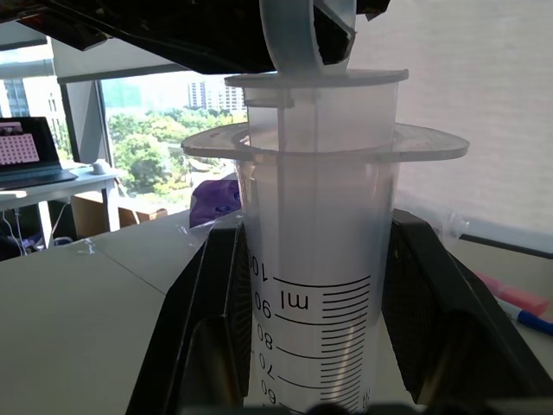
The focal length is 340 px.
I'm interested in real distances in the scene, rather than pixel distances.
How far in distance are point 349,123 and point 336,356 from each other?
5.3cm

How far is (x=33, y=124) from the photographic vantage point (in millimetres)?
1077

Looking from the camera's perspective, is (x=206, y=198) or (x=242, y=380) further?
(x=206, y=198)

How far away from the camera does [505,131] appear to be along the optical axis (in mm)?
587

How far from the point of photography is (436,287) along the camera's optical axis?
6.1 cm

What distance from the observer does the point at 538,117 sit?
55.2 centimetres

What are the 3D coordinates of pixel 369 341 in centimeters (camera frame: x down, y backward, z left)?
(3.2, -8.4, -2.4)

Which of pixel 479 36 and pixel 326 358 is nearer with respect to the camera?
pixel 326 358

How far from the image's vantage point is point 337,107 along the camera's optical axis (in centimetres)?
6.6

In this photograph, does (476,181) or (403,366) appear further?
(476,181)

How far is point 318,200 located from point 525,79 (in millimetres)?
654

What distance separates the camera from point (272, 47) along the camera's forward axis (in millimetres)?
63

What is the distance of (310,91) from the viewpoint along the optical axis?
0.065 m

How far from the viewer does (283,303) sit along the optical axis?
0.254 ft

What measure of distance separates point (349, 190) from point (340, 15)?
0.107ft

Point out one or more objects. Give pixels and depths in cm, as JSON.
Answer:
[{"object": "syringe", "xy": [315, 251], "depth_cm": 7.2}, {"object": "plunger", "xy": [298, 39], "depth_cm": 5.9}]

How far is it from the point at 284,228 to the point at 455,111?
66.7 centimetres

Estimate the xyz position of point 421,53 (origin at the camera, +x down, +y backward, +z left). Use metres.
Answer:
(-0.287, -0.628, -0.275)
